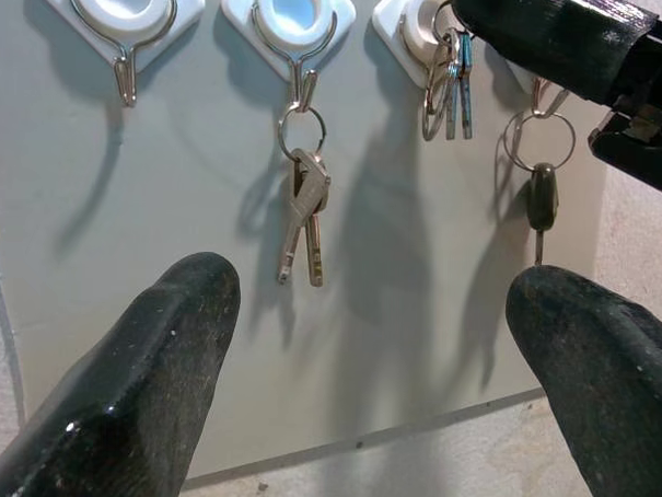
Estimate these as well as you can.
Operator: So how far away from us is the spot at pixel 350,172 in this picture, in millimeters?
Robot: Roughly 190 millimeters.
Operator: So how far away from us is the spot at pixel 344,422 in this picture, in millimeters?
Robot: Roughly 220 millimeters.
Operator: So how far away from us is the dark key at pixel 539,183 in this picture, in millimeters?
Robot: Roughly 208 millimeters.
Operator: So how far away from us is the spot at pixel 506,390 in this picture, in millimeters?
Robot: Roughly 256 millimeters.
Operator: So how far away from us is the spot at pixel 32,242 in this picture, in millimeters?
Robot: Roughly 154 millimeters.
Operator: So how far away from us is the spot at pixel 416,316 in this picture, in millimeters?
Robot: Roughly 220 millimeters.
